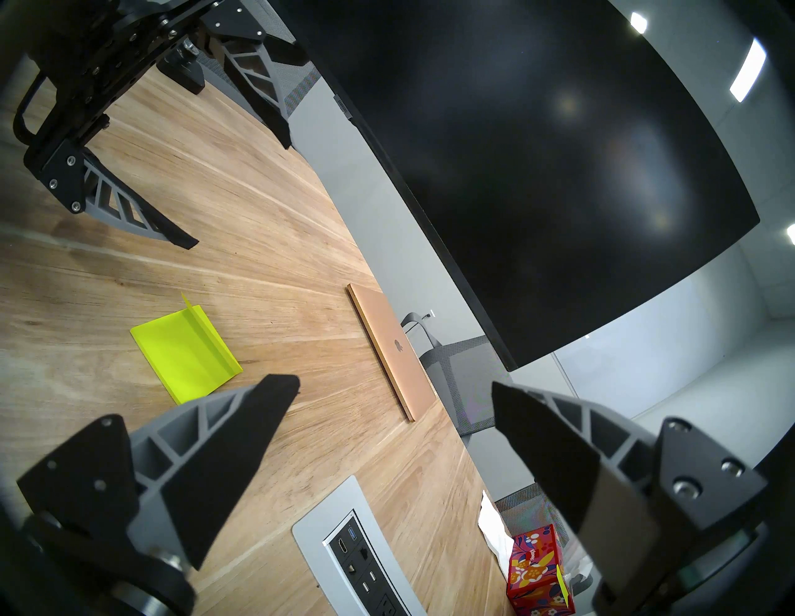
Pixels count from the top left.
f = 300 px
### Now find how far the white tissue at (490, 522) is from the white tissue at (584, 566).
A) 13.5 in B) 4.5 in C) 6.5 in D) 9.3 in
D)

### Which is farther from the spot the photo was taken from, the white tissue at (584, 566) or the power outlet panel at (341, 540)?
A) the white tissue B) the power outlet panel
A)

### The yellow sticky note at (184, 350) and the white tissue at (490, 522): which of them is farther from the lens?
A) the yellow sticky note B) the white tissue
B)

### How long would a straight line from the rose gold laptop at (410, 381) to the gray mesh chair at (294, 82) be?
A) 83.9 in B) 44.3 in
B)

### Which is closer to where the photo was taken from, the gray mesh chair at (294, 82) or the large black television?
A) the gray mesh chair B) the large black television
B)

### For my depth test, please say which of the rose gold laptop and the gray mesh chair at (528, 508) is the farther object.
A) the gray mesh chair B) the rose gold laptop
A)

